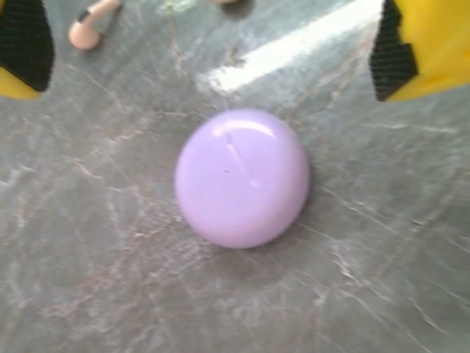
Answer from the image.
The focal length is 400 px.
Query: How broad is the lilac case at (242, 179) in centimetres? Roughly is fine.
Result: I'd say 5 cm.
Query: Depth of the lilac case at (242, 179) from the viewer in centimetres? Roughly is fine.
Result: Estimated at 13 cm.
